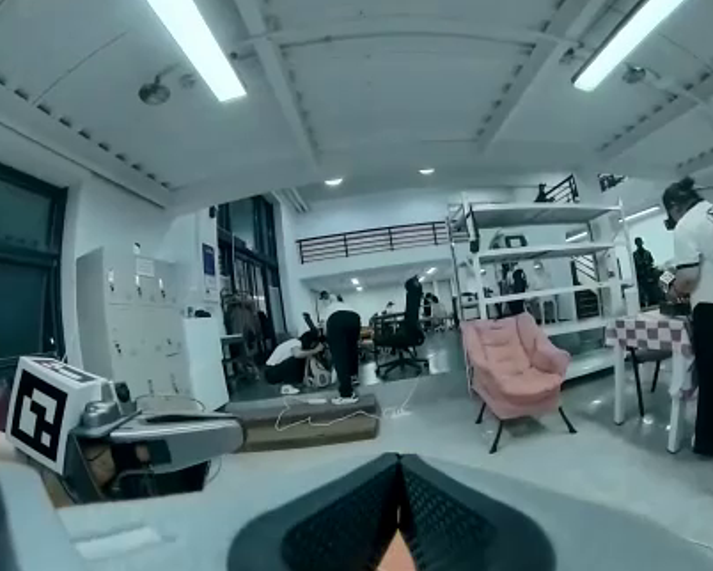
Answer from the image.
1. How far from the camera would you say pixel 609,373 is?
about 2.03 m
2. For this photo, is pixel 213,282 or pixel 181,133 closer to the camera?
pixel 181,133
3. Taking 2 m as the threshold, is pixel 162,272 beyond it from the camera? Answer yes or no.
yes
4. Which lies at a shorter distance from the camera: pixel 527,93 or pixel 197,213?
pixel 527,93
5. How far back from the lens is pixel 160,226?
about 3.04 m
6. How far is pixel 609,373 located from pixel 197,213?
about 5.78 m
7. Compute the norm of the vector from pixel 213,282 to pixel 181,133.
about 2.34 m
8. How long would a straight line from pixel 527,93 to pixel 162,272 be?
about 3.64 m
